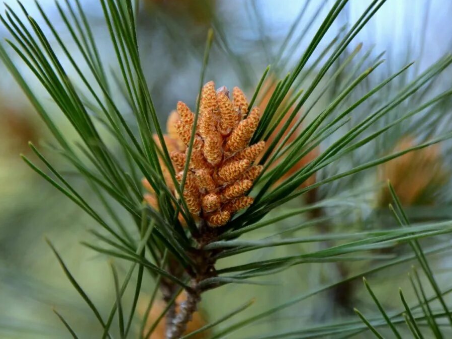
measured depth of the male pine cone at (216, 154): 9 inches.
measured depth of the spot at pixel (203, 163): 9 inches.
the spot at pixel (205, 121) distance from lens: 9 inches.
